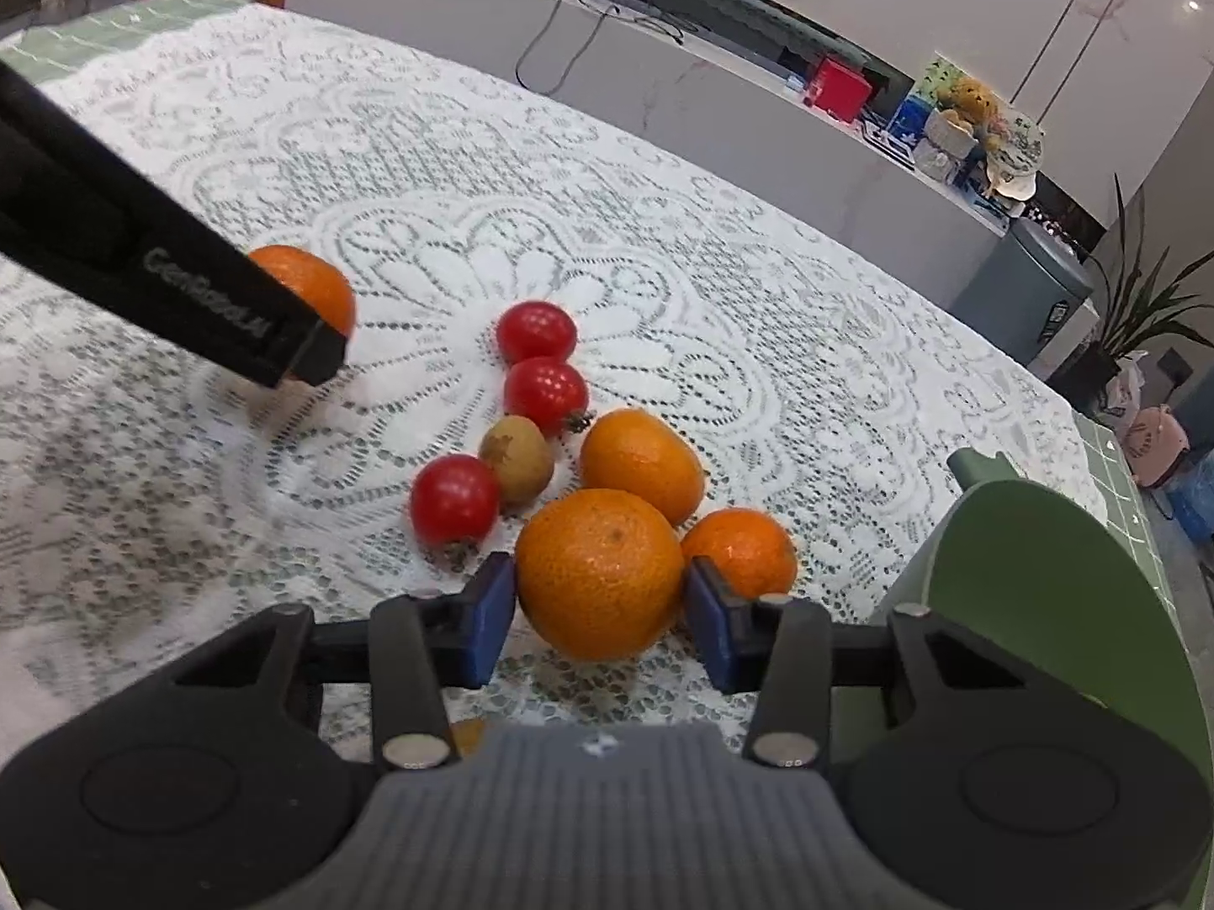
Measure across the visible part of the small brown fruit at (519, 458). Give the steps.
True size ~ 2.0 cm
Opposite edges: (494, 471), (549, 444)
Size in pixels = sqrt((549 - 494)**2 + (471 - 444)**2) = 61 px
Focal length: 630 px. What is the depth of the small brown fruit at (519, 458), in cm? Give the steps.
Distance = focal length * true size / size in pixels = 630 * 2.0 / 61 = 20.7 cm
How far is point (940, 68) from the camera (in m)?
1.30
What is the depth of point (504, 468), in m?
0.20
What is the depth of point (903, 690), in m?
0.07
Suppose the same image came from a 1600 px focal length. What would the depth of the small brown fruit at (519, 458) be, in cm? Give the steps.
Distance = focal length * true size / size in pixels = 1600 * 2.0 / 61 = 52.5 cm
